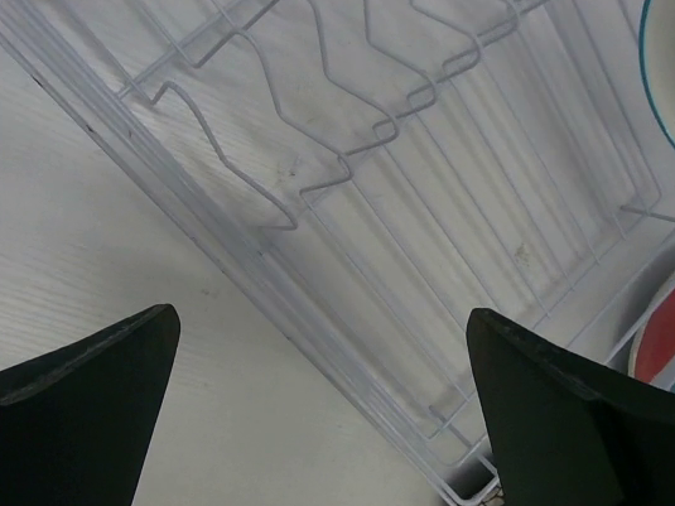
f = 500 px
**Question:** hey which is further back, pixel (491, 331) or pixel (198, 417)
Options: pixel (198, 417) | pixel (491, 331)
**Answer:** pixel (198, 417)

**Question:** By how much does the camera's distance to pixel (617, 259) exceed its distance to pixel (318, 424)?
Options: 0.02 m | 0.08 m | 0.15 m | 0.04 m
**Answer:** 0.08 m

**Question:** How far does pixel (416, 342) lie from the point of view of this shot?
Options: 0.37 m | 0.67 m
**Answer:** 0.37 m

**Question:** Compute the depth of pixel (498, 202) in camera coordinates.
Options: 0.37 m | 0.57 m | 0.87 m | 1.33 m
**Answer:** 0.37 m

**Question:** I want to know how far pixel (477, 101) is from the camera.
Options: 0.62 m | 0.35 m
**Answer:** 0.35 m

**Question:** Length of the straight line joining pixel (491, 331) and pixel (318, 424)?
Options: 0.14 m | 0.46 m | 0.25 m
**Answer:** 0.25 m

